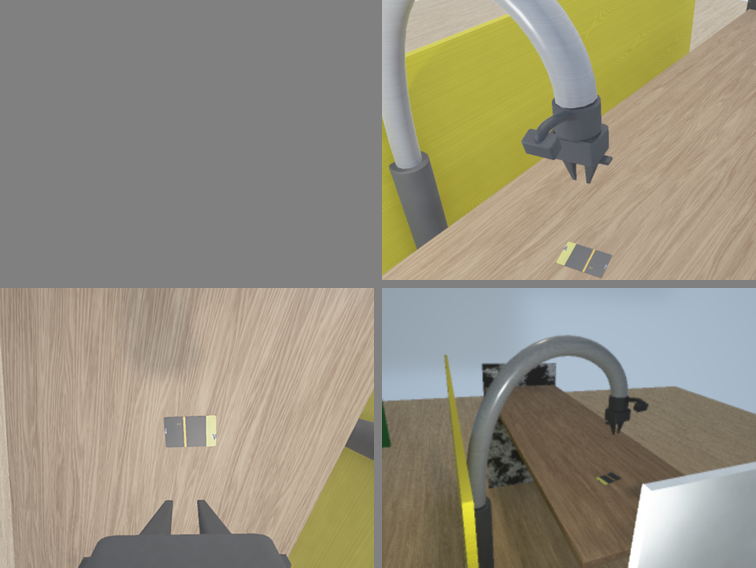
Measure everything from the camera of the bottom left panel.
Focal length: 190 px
Q: How much farther away does the surface at (x=356, y=547) sit than the card @ (x=191, y=431)? Roughly is fine.
A: 7 inches
Q: checking depth order, the surface at (x=103, y=384) or the surface at (x=268, y=513) nearer the camera?
A: the surface at (x=103, y=384)
Q: Guess how far the surface at (x=49, y=336) is from the lens. Roughly is fine.
A: 11 inches
Q: Report the depth value at the surface at (x=82, y=344). Roughly is fine.
A: 11 inches
